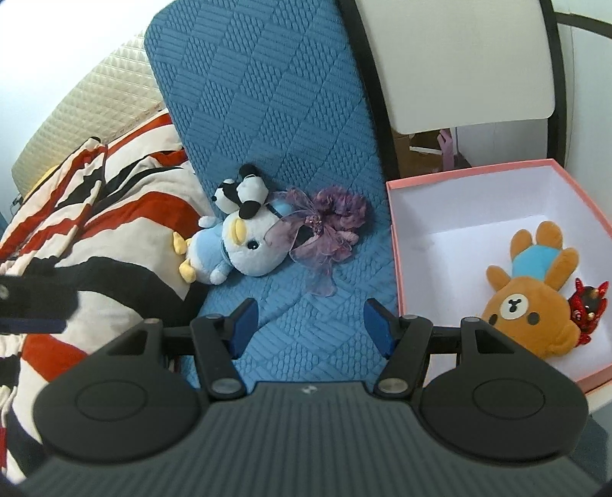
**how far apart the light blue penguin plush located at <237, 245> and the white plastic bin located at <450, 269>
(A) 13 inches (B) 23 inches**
(A)

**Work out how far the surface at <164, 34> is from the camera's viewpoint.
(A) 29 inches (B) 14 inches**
(B)

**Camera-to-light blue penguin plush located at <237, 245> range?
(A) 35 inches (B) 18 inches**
(B)

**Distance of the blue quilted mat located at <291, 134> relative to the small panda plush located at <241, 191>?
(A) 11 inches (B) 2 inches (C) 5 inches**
(C)

